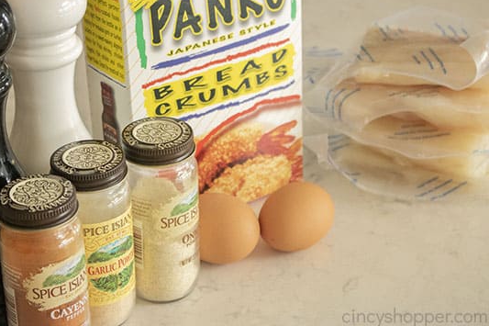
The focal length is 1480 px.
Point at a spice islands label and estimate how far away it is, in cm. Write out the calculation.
Location: (109, 259)
Edge pixels: (106, 304), (113, 219)
Apparent span = √((113 − 106)² + (304 − 219)²) = 85 px
Actual span ≈ 5.2 cm
Distance = focal length × actual span ÷ apparent span = 1480 × 5.2 ÷ 85 = 90.5 cm
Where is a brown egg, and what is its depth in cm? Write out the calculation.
Location: (296, 216)
Edge pixels: (261, 237), (329, 196)
Apparent span = √((329 − 261)² + (237 − 196)²) = 79 px
Actual span ≈ 5.2 cm
Distance = focal length × actual span ÷ apparent span = 1480 × 5.2 ÷ 79 = 97.4 cm
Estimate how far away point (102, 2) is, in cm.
96.7
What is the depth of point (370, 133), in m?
1.066
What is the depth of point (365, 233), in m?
1.020
